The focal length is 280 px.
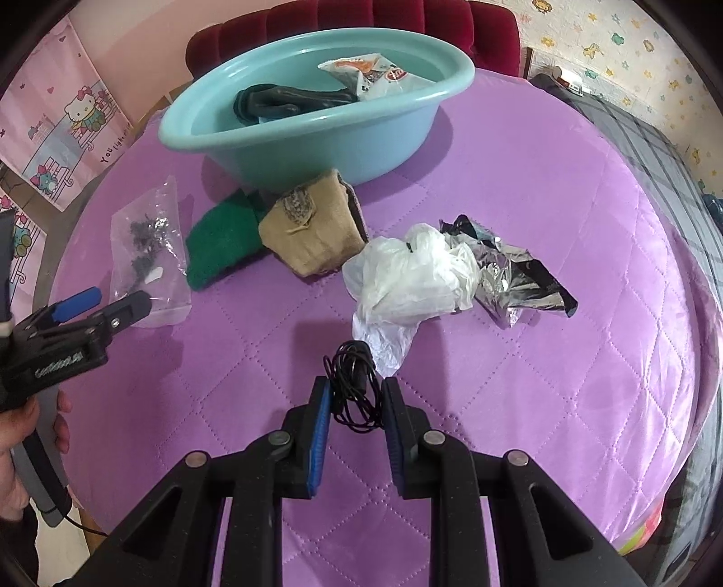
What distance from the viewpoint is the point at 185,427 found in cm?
15.9

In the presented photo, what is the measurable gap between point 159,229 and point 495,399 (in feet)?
1.048

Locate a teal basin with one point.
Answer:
(316, 131)

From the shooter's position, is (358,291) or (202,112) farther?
(202,112)

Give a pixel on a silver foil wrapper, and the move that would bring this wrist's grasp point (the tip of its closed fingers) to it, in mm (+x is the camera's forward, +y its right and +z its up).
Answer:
[515, 276], offset (6, 87, 57)

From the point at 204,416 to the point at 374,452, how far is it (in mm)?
116

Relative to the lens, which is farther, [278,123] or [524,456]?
[278,123]

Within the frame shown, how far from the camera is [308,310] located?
0.583 ft

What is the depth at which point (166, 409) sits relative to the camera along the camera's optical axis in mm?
164

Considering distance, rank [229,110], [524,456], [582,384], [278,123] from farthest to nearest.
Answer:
[229,110] → [582,384] → [278,123] → [524,456]

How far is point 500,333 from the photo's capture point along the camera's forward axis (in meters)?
0.156

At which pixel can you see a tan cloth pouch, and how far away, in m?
(316, 235), 0.153 m

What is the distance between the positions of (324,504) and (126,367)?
19.8 cm

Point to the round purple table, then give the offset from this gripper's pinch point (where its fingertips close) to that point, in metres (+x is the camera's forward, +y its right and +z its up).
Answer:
[565, 203], offset (0.052, 0.183, 0.134)

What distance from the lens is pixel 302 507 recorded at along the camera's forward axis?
0.137 meters

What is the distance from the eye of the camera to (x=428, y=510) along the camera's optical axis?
12.8 cm

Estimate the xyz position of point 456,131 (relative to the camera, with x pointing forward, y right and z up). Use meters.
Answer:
(0.226, 0.101, 0.186)

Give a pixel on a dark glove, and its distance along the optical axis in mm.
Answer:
(289, 102), 179 mm

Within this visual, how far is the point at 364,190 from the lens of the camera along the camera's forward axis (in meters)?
0.208

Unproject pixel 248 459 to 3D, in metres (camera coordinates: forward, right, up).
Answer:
(0.068, -0.031, -0.042)

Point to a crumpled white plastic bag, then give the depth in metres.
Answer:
(411,280), 0.128 metres

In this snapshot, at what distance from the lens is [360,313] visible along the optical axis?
0.142 m

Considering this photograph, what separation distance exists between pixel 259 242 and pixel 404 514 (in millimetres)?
196
